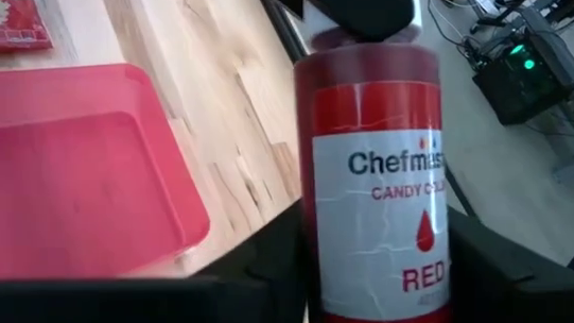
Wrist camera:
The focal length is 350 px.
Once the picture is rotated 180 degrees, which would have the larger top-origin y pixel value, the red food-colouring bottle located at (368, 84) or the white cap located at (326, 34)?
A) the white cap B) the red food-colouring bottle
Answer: A
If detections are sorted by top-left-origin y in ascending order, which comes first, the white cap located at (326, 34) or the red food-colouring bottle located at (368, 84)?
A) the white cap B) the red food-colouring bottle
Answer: A
